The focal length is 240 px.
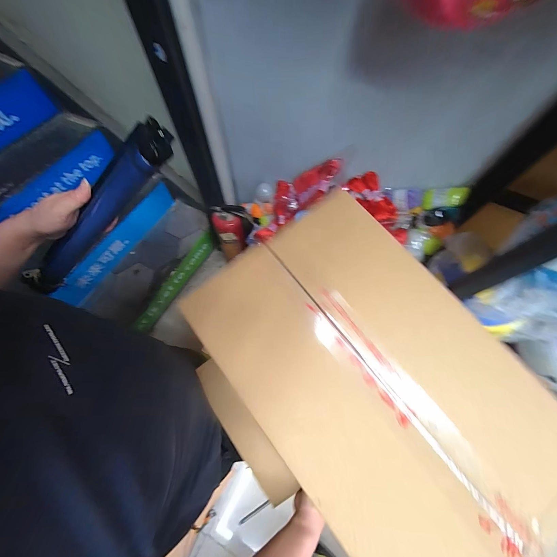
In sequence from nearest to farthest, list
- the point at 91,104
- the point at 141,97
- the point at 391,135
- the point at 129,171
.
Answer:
the point at 129,171
the point at 391,135
the point at 141,97
the point at 91,104

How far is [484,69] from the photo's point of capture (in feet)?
1.391

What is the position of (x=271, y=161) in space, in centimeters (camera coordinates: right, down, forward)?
(-2.7, -44.0, 88.8)

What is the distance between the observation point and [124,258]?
44.19 inches

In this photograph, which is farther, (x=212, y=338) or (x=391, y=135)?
(x=391, y=135)

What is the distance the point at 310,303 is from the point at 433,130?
61.8 centimetres

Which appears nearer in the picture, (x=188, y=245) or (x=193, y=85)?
(x=193, y=85)

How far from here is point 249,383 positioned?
200 mm

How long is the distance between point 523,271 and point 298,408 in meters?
0.377

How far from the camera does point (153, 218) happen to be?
1.200 meters

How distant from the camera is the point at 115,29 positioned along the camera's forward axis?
25.62 inches

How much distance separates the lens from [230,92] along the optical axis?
2.231 feet

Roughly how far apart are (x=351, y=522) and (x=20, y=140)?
1592 mm

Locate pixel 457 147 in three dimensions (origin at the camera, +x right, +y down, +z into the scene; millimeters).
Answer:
(440, -321, 581)

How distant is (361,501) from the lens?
174 mm

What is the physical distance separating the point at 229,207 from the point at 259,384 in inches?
34.33

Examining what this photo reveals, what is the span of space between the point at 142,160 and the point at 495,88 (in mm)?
644

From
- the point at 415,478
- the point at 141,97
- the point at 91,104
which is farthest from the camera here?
the point at 91,104

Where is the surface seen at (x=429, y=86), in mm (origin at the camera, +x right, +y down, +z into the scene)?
(299, -380, 469)

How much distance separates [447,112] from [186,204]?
1147 mm

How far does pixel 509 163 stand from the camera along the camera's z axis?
505 mm

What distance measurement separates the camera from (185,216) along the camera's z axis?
4.182 feet

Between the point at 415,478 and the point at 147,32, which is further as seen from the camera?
the point at 147,32
